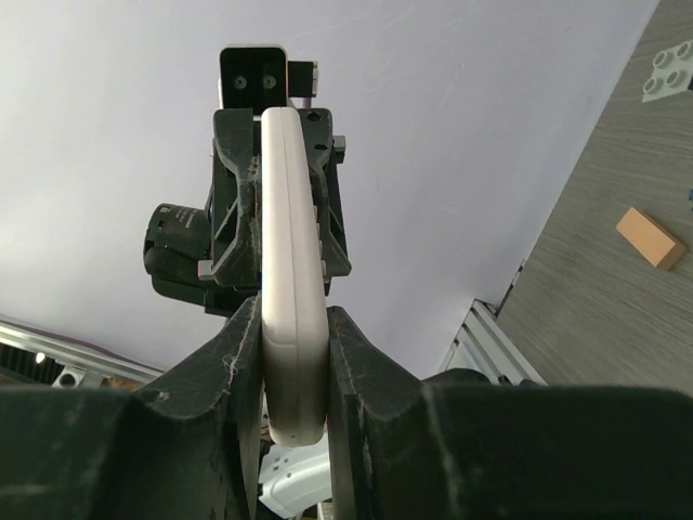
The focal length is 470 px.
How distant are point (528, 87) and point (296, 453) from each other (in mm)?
563

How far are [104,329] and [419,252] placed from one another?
521 millimetres

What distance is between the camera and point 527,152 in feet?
2.27

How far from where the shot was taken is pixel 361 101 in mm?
653

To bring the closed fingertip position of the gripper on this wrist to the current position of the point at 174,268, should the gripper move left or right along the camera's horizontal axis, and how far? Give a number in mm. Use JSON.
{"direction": "left", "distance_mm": 107}

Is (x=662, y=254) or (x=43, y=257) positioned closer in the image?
(x=662, y=254)

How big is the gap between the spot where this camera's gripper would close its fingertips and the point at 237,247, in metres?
0.06

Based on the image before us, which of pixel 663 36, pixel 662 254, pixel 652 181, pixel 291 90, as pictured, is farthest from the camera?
pixel 663 36

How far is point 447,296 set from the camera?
755mm

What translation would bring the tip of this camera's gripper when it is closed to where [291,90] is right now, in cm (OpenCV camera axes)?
(-1.9, -12.6, 14.9)

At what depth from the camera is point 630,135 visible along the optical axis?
538 millimetres

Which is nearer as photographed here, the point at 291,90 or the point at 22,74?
the point at 291,90

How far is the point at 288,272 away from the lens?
126 mm

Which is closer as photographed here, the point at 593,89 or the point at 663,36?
the point at 663,36

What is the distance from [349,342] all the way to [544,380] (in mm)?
494

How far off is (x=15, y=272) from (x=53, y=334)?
0.380 ft

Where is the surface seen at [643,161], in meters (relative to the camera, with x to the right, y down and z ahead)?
(0.303, -0.101, 0.505)

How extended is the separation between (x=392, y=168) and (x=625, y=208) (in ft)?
0.97

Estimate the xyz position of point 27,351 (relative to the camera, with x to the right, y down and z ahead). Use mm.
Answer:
(-525, 151, 723)

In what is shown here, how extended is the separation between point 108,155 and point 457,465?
2.379 ft

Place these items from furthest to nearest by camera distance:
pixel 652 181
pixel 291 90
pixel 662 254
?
pixel 652 181 > pixel 662 254 > pixel 291 90

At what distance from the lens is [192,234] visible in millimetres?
321

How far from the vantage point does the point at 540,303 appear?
0.59 meters

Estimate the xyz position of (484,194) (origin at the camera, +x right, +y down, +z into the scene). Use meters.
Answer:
(0.201, -0.096, 0.707)

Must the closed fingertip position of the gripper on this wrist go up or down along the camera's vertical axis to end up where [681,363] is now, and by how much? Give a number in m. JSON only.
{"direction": "down", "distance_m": 0.064}

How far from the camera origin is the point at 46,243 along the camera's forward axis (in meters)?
0.68

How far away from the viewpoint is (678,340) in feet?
1.30
